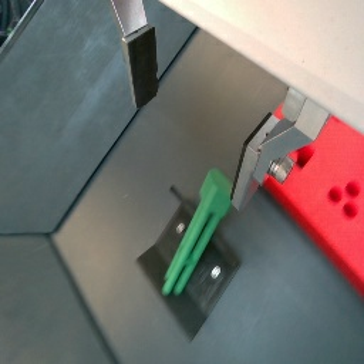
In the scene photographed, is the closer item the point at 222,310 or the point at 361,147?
the point at 361,147

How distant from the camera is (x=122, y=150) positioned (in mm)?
435

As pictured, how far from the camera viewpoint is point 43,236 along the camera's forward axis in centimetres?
43.8

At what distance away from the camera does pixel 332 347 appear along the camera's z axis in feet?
0.937

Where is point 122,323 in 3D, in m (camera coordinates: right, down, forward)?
(-0.092, 0.177, 0.367)

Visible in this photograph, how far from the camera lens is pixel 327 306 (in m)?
0.295

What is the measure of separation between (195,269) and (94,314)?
0.628ft

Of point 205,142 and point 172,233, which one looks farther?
point 205,142

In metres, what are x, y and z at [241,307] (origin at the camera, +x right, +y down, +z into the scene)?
(0.093, 0.139, 0.324)

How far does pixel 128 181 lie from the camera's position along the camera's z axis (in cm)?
41.8

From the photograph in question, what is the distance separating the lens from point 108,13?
15.48 inches

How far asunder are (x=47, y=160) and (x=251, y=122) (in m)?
0.370

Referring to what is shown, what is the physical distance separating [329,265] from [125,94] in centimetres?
39.4

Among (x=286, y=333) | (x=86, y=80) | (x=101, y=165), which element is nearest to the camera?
(x=286, y=333)

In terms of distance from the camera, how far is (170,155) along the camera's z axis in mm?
404

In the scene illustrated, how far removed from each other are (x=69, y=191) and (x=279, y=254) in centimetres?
38.2

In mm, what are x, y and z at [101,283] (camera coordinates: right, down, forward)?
(-136, 136, 393)

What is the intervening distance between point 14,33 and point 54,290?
0.333 metres

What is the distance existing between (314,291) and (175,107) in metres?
0.316

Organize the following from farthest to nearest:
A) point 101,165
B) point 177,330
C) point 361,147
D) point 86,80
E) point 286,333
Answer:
1. point 101,165
2. point 86,80
3. point 177,330
4. point 286,333
5. point 361,147

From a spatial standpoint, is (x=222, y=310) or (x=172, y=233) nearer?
(x=222, y=310)

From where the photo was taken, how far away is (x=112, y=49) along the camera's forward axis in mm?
405

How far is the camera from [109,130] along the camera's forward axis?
0.430 meters
